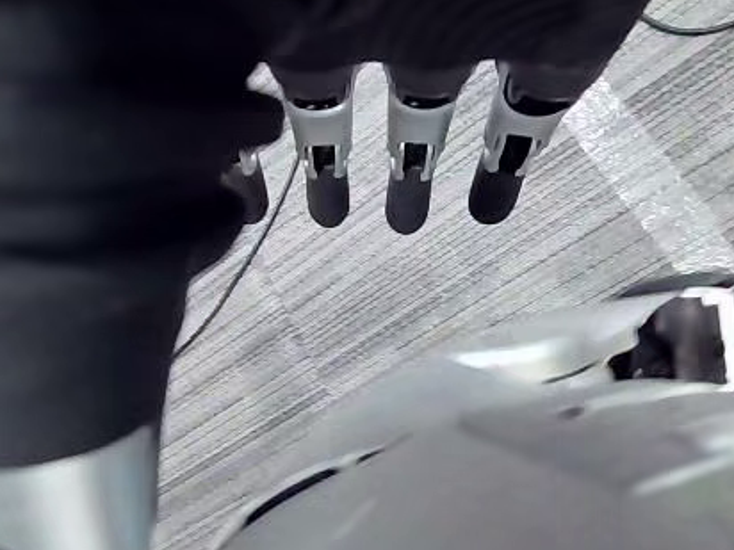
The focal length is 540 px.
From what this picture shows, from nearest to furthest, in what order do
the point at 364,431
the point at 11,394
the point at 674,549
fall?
the point at 11,394
the point at 674,549
the point at 364,431

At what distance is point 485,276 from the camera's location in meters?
0.604

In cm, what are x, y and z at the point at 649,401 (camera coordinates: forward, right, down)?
(12.6, 6.3, 2.9)

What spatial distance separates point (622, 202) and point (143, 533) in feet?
1.925

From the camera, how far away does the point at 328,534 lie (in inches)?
3.90

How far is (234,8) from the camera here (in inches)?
2.08

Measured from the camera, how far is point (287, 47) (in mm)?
69

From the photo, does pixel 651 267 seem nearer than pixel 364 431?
No

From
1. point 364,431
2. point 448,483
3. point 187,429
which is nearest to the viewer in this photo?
point 448,483

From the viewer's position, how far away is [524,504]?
95 mm

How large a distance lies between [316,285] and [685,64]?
1.438ft

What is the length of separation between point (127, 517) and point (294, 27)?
2.51 inches

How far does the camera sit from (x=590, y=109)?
587 millimetres

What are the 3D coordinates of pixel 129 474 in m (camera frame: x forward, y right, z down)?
(0.063, -0.029, 0.025)

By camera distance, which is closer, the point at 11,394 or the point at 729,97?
the point at 11,394

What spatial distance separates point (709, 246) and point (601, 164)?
126 mm

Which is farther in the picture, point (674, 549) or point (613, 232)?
point (613, 232)

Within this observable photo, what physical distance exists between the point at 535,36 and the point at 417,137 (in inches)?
2.84

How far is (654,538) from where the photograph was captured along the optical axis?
84 mm

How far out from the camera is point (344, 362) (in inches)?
25.37

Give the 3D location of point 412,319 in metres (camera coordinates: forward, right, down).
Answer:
(0.624, 0.051, 0.052)

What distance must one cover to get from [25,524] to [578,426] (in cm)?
10.3

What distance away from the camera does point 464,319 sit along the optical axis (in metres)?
0.607
